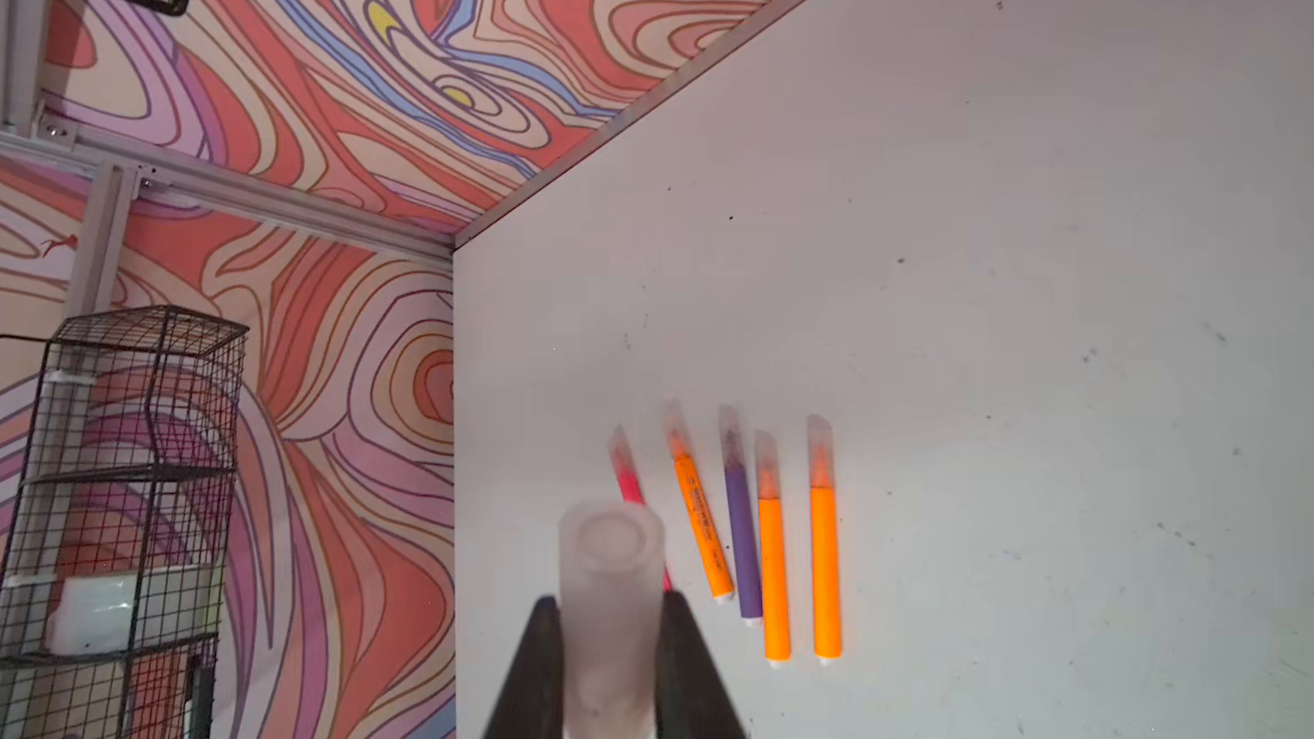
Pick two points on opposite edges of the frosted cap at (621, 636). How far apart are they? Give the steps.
Real size ≈ 1.4 cm
Opposite edges: (562, 635), (658, 638)
Apparent size = √((658 - 562)² + (638 - 635)²) = 96 px
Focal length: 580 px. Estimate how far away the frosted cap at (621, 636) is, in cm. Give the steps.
Distance from the camera = focal length · real size / apparent size = 580 · 1.4 / 96 = 8.5 cm
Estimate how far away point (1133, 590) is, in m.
0.274
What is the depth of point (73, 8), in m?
0.472
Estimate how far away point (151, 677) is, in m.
0.506
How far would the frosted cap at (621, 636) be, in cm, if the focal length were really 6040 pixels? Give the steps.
Distance from the camera = focal length · real size / apparent size = 6040 · 1.4 / 96 = 88.1 cm
